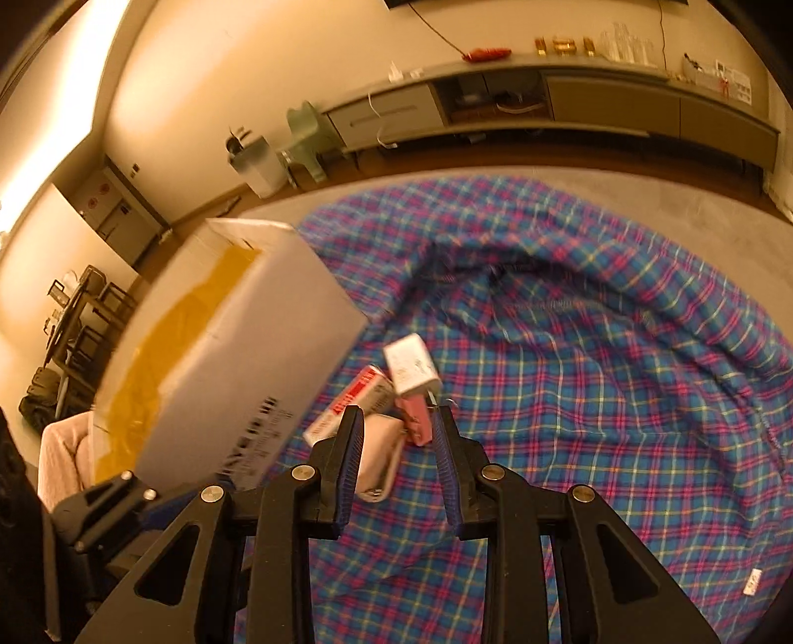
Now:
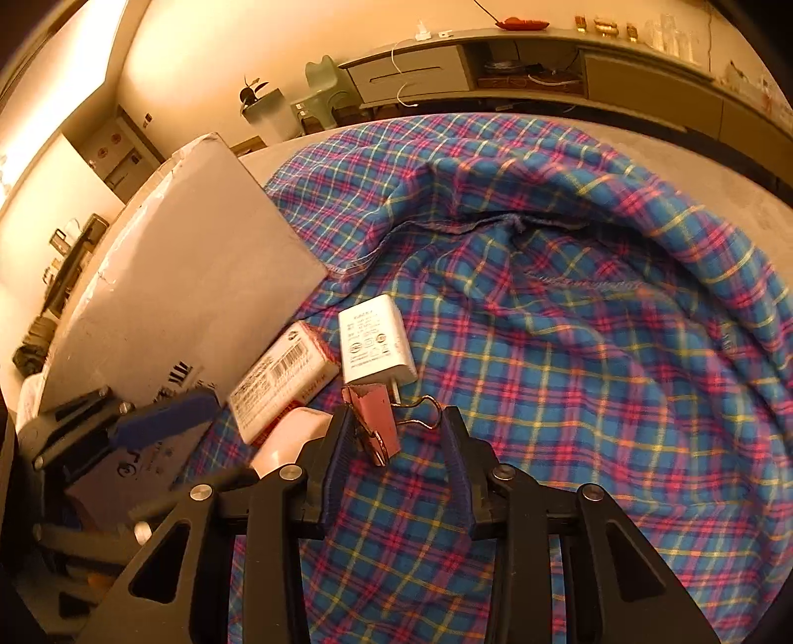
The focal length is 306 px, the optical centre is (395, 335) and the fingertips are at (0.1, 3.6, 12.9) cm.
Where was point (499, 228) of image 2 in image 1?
[481, 275]
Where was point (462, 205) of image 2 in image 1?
[457, 264]
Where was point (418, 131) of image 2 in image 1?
[412, 195]
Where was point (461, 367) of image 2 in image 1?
[466, 370]
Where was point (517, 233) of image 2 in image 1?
[494, 277]
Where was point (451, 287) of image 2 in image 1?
[453, 319]
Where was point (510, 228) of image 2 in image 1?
[489, 274]
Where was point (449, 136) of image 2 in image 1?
[436, 199]
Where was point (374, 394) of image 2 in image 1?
[415, 400]
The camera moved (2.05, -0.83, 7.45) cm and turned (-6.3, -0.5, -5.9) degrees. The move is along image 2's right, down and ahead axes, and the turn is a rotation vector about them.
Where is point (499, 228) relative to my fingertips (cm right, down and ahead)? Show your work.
Same point in image 1: (481, 275)
Lens distortion: too large to triangulate
Depth by eye ≈ 13.4 cm
Right of the camera ≈ 5.0 cm
Down from the camera ≈ -5.1 cm
Offset = (right, down, depth) − fingertips = (5.0, -5.1, 13.4) − (0.1, 3.6, 12.9) = (4.9, -8.7, 0.5) cm
Is that point where the fingertips would close? no
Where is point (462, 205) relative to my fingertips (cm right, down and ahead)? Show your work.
Same point in image 1: (457, 264)
Lens distortion: too large to triangulate
Depth by eye ≈ 13.7 cm
Right of the camera ≈ 3.3 cm
Down from the camera ≈ -6.3 cm
Offset = (right, down, depth) − fingertips = (3.3, -6.3, 13.7) − (0.1, 3.6, 12.9) = (3.2, -9.9, 0.8) cm
Is that point where the fingertips would close? no
